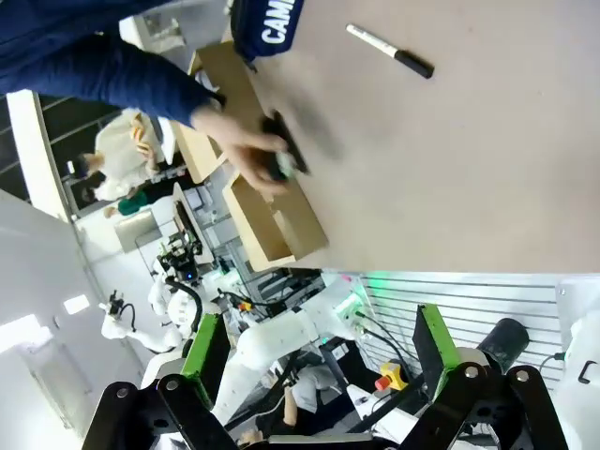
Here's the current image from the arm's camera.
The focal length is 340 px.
What's the range from the camera to the spot at pixel (136,238)?
a: 393.9 centimetres
b: 818.6 centimetres
c: 567.8 centimetres
Answer: a
Depth of the spot at pixel (372,145) from the viewer?
a: 30.0 centimetres
b: 46.7 centimetres
c: 113.3 centimetres
d: 72.8 centimetres
Answer: b
How much deeper does the spot at pixel (343,133) sit in the image than the spot at pixel (519,188)?
a: 21.4 centimetres
b: 39.3 centimetres
Answer: a
